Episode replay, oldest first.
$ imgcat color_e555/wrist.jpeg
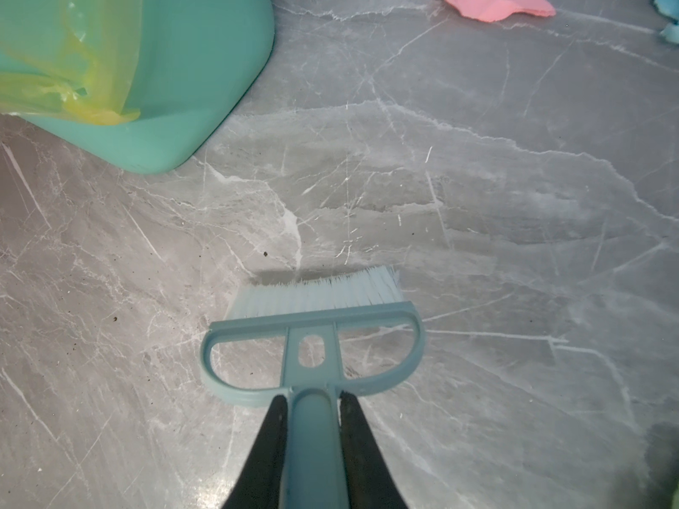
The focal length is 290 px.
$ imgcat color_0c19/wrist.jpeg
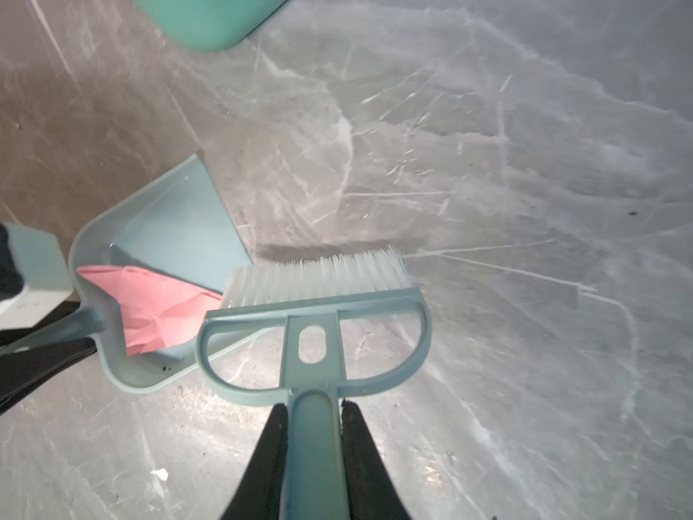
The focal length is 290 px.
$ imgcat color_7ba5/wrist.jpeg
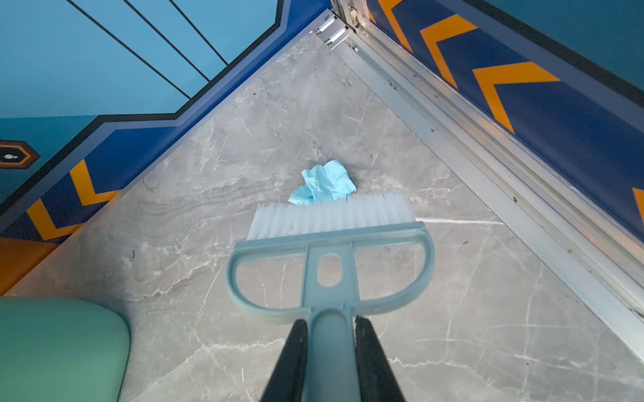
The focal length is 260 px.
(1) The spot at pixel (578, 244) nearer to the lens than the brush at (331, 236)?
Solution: nope
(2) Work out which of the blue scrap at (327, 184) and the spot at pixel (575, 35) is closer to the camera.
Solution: the spot at pixel (575, 35)
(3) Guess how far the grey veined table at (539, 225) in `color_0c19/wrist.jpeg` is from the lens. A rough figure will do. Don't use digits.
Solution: nineteen centimetres
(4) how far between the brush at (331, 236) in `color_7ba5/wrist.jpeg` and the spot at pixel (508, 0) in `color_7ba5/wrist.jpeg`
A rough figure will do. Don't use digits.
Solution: twenty-two centimetres
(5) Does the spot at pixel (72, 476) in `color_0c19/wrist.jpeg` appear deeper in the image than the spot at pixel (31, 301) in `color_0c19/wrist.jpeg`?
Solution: yep
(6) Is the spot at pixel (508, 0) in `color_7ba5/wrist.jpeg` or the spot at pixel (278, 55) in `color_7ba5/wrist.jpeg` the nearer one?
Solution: the spot at pixel (508, 0) in `color_7ba5/wrist.jpeg`
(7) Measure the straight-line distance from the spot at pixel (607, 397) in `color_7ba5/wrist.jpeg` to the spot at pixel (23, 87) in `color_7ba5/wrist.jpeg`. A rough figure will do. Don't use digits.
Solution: fifty-seven centimetres
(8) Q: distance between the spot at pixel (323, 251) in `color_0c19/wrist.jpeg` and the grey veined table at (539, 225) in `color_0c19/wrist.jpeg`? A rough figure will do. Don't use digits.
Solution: thirteen centimetres
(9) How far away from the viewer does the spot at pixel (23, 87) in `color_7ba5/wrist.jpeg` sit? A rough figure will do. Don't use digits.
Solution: twenty-eight centimetres
